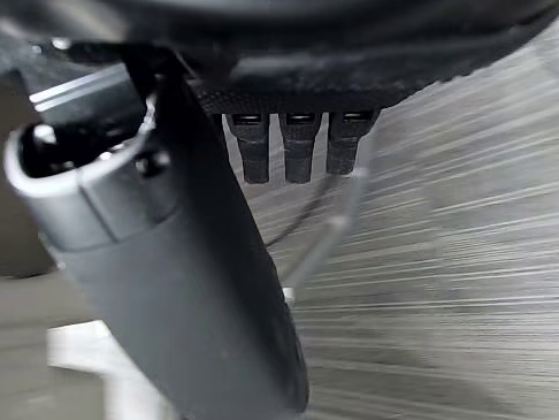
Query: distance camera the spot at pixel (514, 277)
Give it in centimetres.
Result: 54 centimetres
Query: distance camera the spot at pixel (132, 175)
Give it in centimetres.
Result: 5 centimetres
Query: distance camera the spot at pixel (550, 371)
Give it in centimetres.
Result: 50 centimetres
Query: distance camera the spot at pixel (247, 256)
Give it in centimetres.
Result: 6 centimetres
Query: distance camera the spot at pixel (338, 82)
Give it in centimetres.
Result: 6 centimetres
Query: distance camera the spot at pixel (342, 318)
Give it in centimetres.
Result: 75 centimetres
